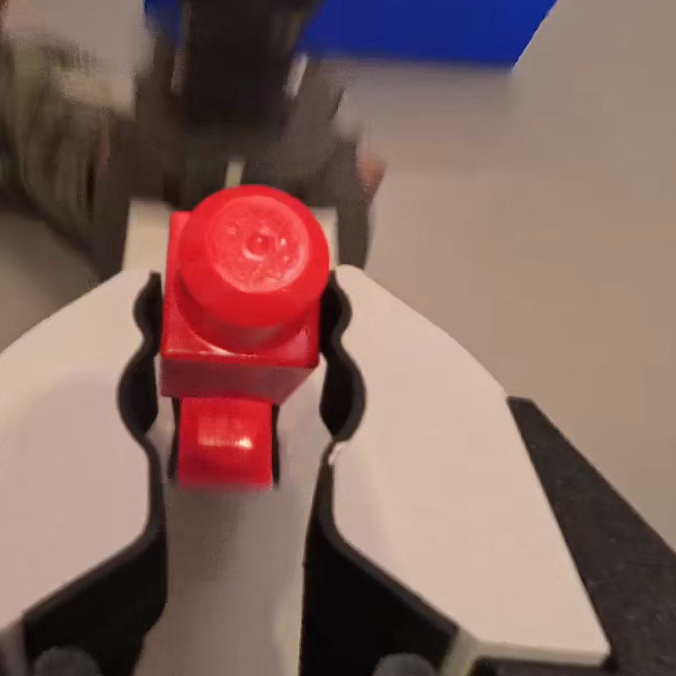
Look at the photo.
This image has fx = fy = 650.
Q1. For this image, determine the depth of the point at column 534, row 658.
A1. 0.066 metres.

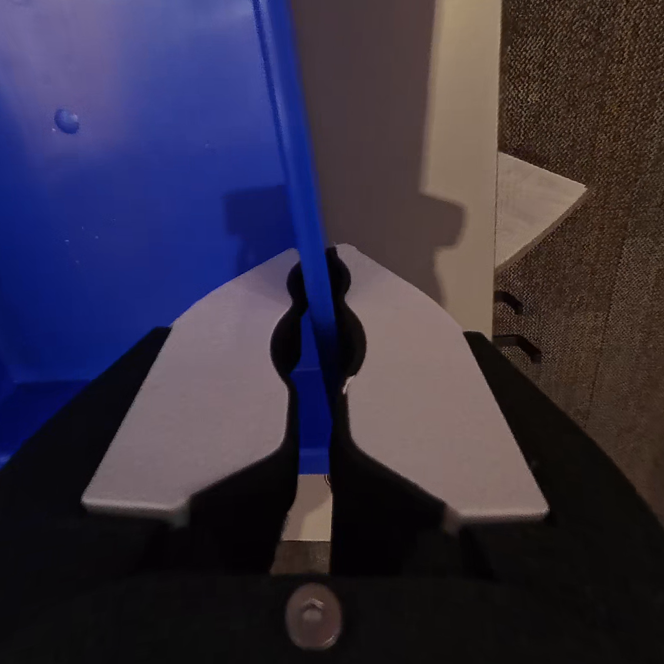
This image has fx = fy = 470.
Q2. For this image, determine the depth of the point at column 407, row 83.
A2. 0.160 metres.

